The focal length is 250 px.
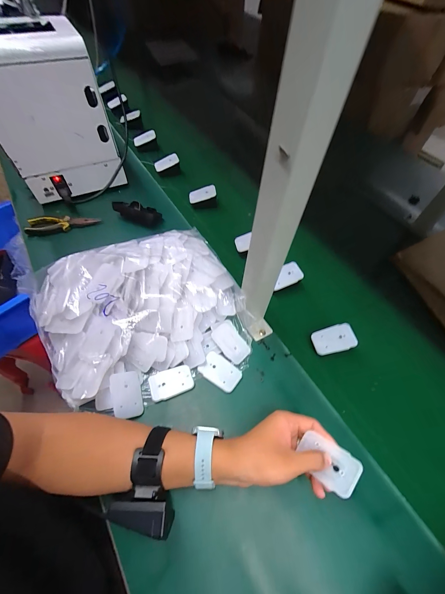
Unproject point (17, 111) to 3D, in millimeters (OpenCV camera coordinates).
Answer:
(-383, -344, 499)

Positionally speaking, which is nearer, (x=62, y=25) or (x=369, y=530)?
(x=369, y=530)

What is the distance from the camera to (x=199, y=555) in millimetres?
285

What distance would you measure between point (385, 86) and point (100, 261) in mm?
1407

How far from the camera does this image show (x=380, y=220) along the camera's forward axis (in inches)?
27.42

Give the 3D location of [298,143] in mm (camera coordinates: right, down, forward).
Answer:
(63, -124, 213)

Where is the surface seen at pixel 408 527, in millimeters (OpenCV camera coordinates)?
(241, 300, 304)

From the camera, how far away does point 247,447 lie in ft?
0.943

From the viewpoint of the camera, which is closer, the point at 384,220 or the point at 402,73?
the point at 384,220

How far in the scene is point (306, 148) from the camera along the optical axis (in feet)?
0.708

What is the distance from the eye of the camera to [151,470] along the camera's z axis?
277mm

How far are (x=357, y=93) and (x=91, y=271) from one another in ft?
4.411

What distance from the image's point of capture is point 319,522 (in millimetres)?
303

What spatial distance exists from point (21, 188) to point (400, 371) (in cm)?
90.0

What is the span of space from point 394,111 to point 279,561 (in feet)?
5.623

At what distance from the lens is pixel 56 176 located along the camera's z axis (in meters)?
0.611

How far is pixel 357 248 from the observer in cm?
75.6

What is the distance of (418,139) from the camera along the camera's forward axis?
170.5cm

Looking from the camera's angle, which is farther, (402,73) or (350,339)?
(402,73)

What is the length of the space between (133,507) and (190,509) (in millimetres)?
83

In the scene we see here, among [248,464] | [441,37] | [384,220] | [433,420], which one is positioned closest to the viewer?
[248,464]

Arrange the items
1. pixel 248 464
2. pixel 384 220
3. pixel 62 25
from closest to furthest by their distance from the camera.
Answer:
pixel 248 464
pixel 62 25
pixel 384 220

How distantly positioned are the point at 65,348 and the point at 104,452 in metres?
0.189
